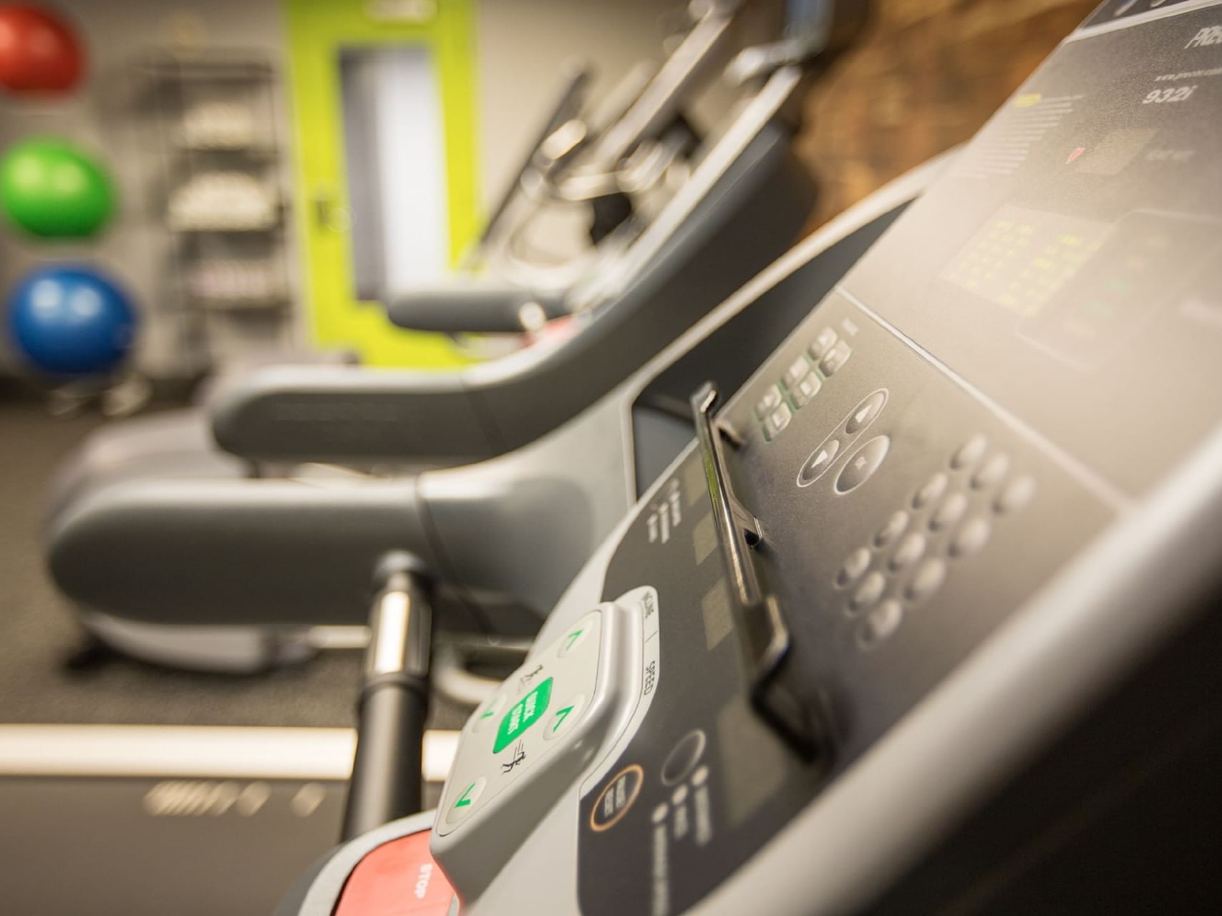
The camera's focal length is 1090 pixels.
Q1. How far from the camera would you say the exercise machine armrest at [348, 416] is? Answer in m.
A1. around 1.56 m

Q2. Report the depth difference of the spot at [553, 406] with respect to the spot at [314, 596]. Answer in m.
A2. around 0.35 m

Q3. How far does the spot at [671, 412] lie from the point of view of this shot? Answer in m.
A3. around 1.22 m

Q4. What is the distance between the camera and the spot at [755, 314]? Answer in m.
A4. around 1.15 m

